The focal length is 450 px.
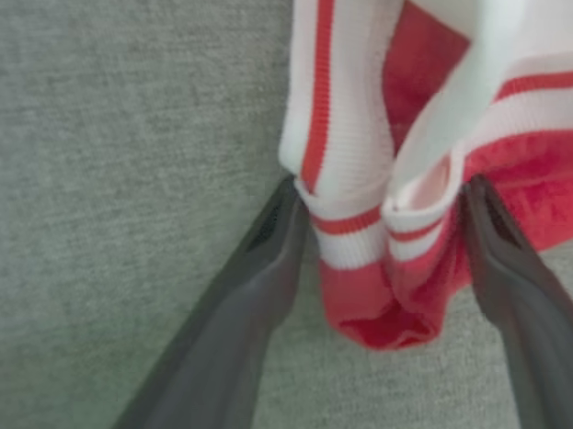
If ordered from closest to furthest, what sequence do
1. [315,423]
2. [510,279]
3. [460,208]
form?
[510,279] < [460,208] < [315,423]

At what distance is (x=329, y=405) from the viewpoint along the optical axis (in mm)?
113

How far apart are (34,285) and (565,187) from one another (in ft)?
0.37

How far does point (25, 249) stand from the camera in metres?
0.09

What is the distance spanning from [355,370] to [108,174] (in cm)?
7.0

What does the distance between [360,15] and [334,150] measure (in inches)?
1.05

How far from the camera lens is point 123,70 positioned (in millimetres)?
82

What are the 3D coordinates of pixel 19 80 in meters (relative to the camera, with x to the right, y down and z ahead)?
(-0.046, -0.023, 0.082)

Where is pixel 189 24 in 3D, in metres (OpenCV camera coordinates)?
(-0.017, -0.034, 0.080)

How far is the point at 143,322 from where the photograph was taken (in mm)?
100

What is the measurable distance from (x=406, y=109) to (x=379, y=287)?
0.127 feet

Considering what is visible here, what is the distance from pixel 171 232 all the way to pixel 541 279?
0.07m

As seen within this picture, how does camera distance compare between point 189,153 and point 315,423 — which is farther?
point 315,423

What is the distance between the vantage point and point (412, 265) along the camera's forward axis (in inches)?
3.63

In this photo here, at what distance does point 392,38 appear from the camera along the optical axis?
84mm

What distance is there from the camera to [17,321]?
98 mm

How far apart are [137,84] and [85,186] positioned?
0.02 m

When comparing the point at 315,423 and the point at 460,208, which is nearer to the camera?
the point at 460,208

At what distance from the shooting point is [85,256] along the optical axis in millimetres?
94

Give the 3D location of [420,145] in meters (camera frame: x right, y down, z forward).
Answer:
(0.026, -0.013, 0.083)

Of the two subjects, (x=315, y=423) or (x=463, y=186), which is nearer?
(x=463, y=186)

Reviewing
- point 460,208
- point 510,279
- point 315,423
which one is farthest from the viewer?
point 315,423

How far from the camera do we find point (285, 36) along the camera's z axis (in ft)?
0.27
